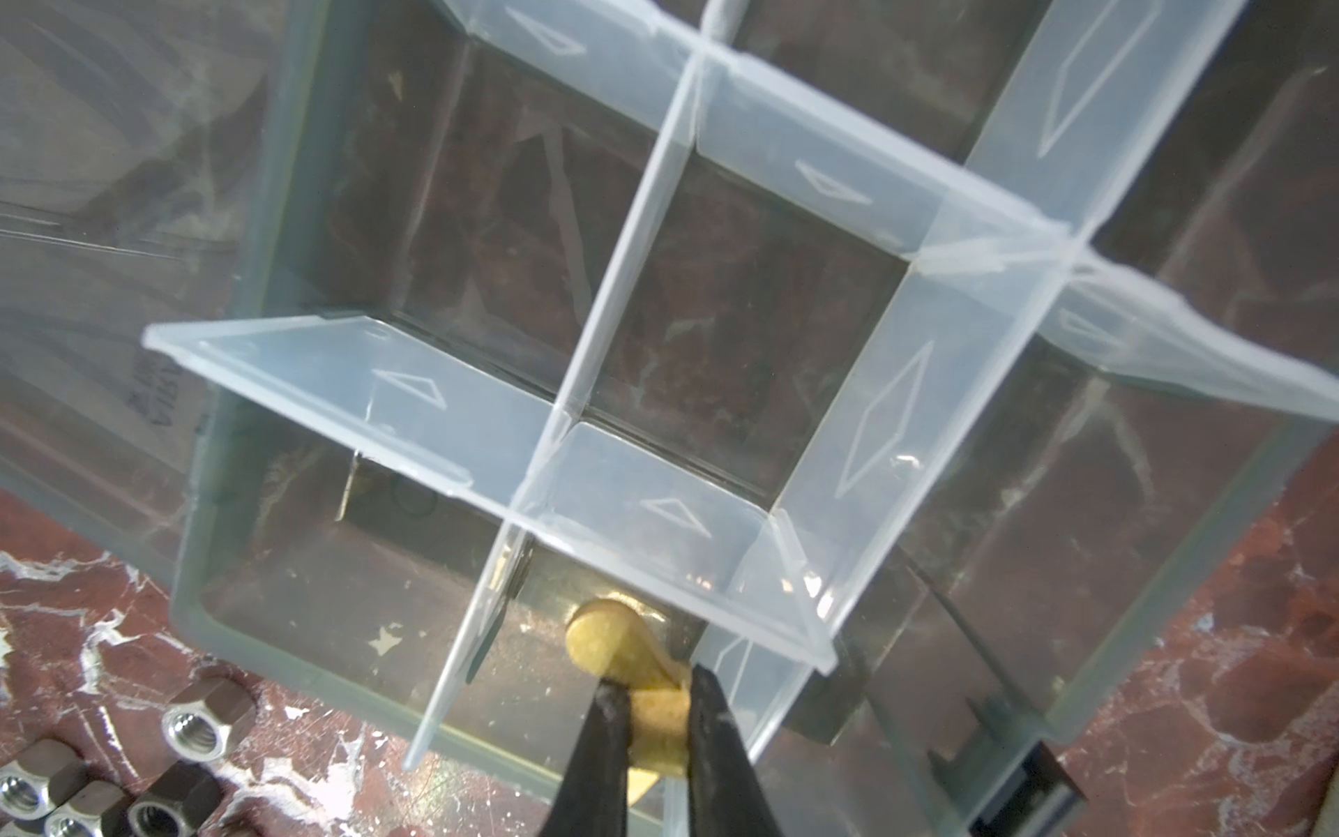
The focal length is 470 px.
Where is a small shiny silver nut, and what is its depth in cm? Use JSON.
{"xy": [211, 713], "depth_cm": 16.8}
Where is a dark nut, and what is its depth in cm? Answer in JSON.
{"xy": [183, 797], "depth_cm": 18.0}
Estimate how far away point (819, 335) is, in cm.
13.2
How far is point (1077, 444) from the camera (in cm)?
13.6
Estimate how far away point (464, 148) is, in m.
0.13
